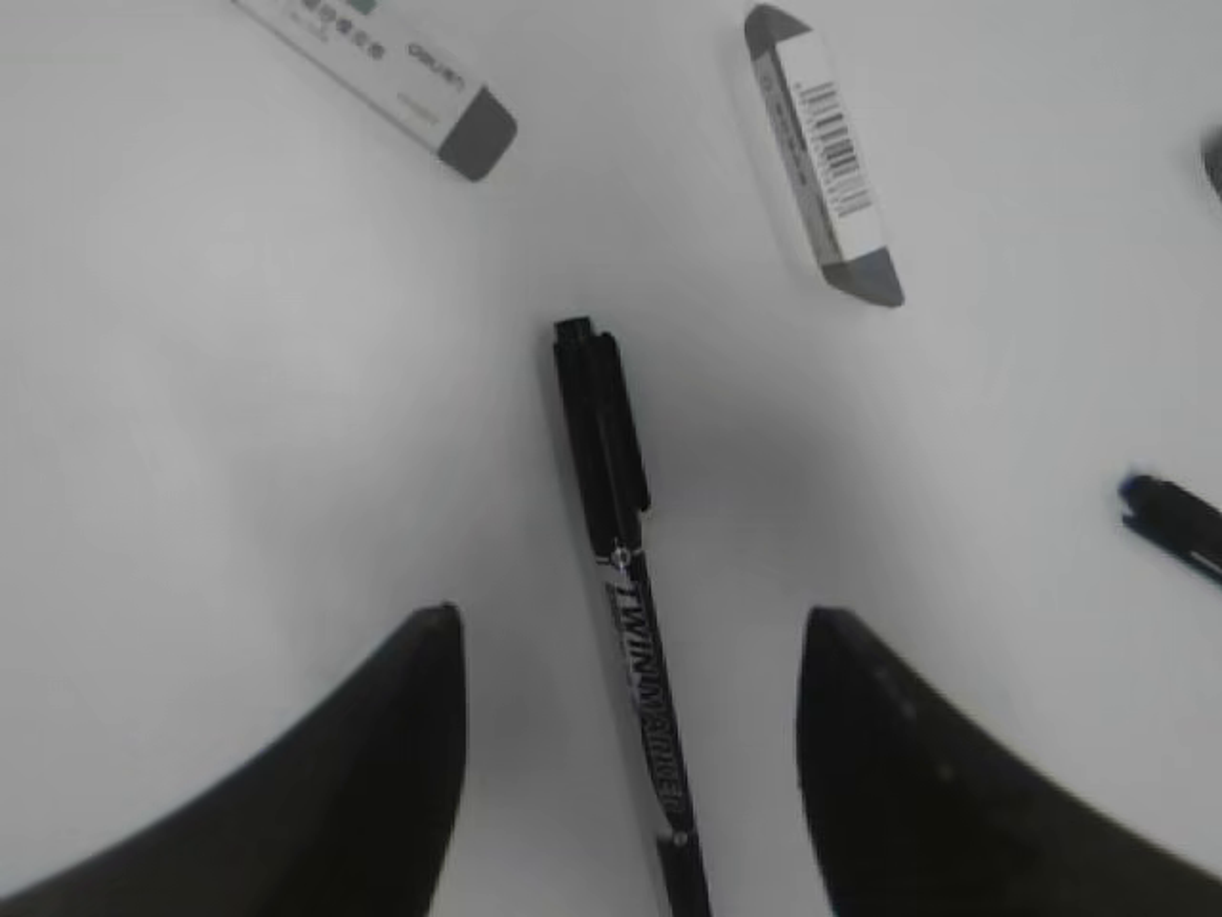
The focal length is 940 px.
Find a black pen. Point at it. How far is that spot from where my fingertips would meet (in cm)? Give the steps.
Where the fingertips would meet: at (628, 672), depth ≈ 12.0 cm
Black pen: at (1177, 520), depth ≈ 21.5 cm
Ahead = object depth - fingertip depth = 21.5 - 12.0 = 9.5 cm
Right of the fingertips ≈ 12.6 cm
Down from the fingertips ≈ -1.0 cm
Total distance = √(ahead² + right² + down²) = √(9.5² + 12.6² + (-1.0)²) = 15.8 cm
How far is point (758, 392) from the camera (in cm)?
20.2
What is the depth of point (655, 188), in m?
0.193
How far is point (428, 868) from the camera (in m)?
0.103
